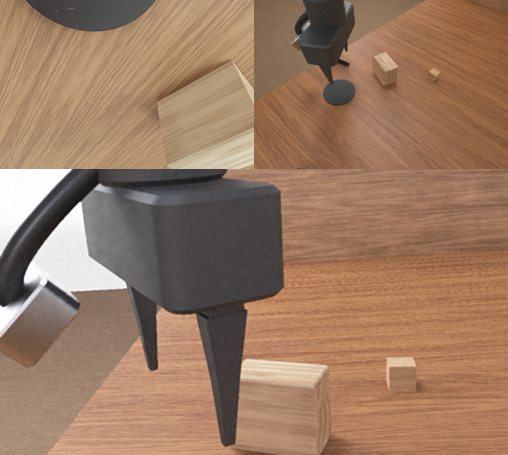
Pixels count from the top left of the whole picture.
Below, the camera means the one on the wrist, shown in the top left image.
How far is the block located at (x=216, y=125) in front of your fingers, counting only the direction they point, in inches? Approx. 2.0 inches.
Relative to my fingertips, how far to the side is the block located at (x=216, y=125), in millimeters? 66 millimeters to the right.
